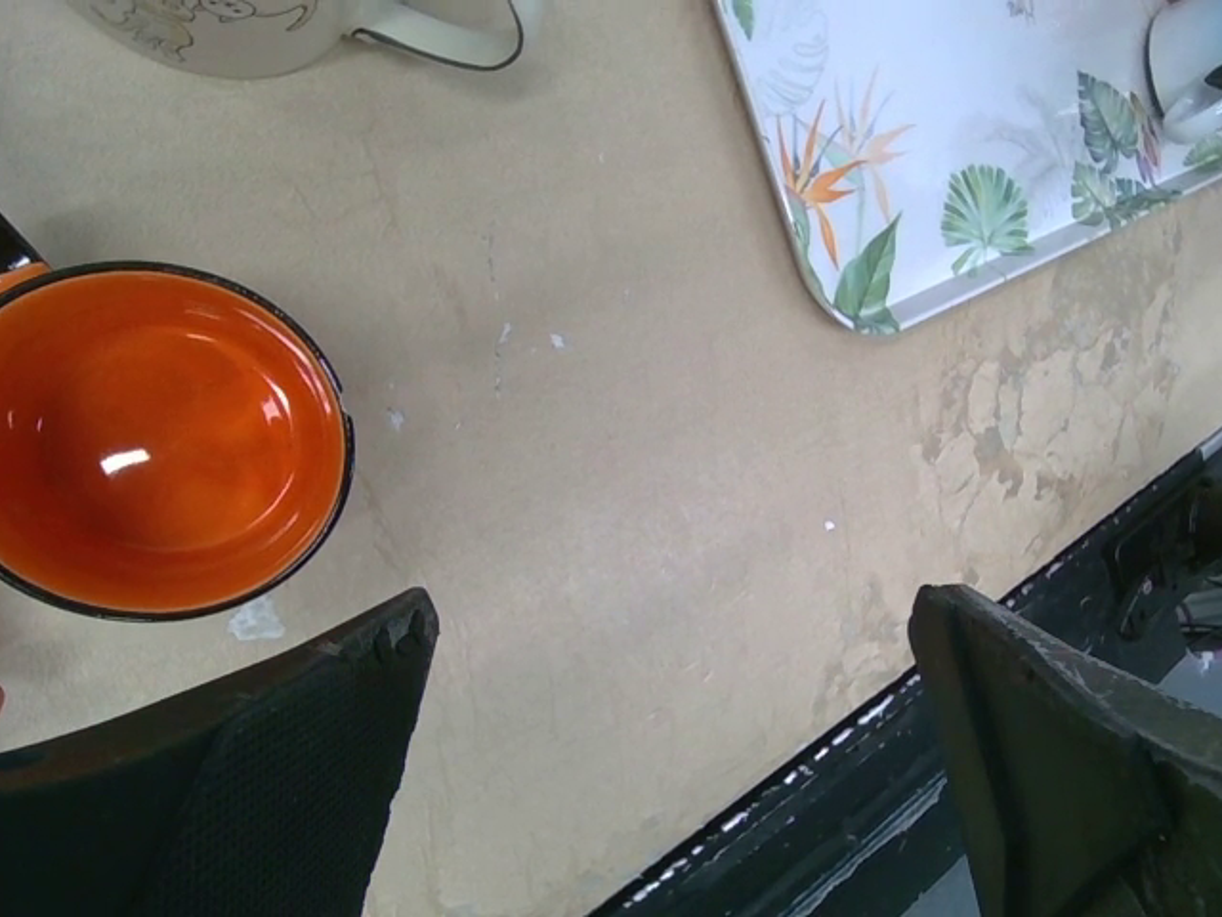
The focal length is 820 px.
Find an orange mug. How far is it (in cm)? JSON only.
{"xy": [132, 440], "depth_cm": 25.9}
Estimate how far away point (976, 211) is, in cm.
45.6
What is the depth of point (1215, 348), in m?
0.60
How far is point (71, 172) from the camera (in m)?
0.26
